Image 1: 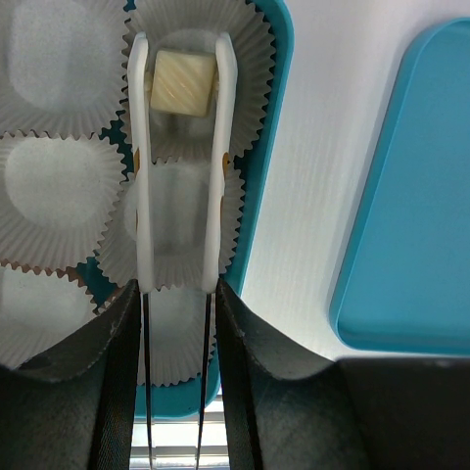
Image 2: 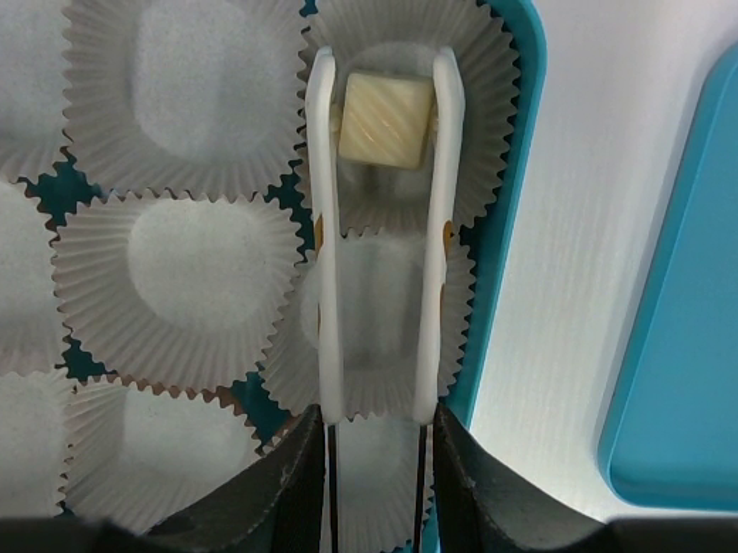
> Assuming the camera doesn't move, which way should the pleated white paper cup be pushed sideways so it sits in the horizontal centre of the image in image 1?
right
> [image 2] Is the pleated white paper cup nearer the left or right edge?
left
